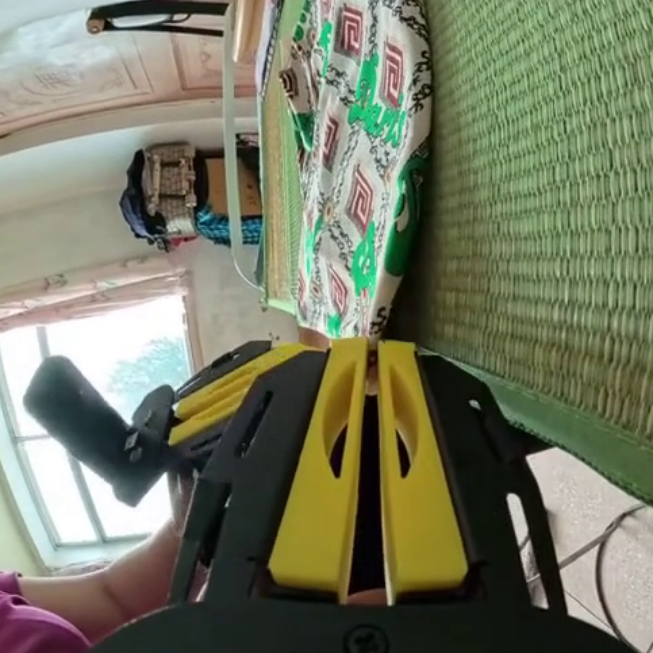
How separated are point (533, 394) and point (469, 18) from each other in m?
0.192

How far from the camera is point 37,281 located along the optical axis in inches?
110.08

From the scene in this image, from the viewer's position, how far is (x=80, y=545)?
11.288 feet

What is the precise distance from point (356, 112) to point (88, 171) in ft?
9.576

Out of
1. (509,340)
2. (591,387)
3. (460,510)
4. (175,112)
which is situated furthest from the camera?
(175,112)

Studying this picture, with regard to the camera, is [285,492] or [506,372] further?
[506,372]

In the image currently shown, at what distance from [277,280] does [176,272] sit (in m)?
2.522

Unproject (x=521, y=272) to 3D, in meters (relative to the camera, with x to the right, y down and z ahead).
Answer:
(0.082, -0.024, 0.146)

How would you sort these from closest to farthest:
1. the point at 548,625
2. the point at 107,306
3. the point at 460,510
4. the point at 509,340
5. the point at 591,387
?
the point at 548,625, the point at 460,510, the point at 591,387, the point at 509,340, the point at 107,306

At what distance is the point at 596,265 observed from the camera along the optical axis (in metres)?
0.106

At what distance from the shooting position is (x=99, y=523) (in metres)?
3.521

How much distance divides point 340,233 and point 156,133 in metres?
2.287

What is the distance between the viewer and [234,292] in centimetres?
327.8

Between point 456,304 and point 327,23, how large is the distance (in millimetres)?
343

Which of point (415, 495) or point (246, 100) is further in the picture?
point (246, 100)

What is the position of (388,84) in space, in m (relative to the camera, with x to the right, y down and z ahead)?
(0.040, -0.176, 0.243)

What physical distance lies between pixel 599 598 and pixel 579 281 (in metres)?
1.087

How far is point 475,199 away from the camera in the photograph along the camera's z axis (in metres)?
0.174

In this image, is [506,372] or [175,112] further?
[175,112]

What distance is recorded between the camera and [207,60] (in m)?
1.547

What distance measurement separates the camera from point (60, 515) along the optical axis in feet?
11.189

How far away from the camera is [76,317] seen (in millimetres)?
2906

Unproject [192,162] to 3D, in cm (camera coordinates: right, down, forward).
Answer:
(-88.3, -105.6, 228.2)
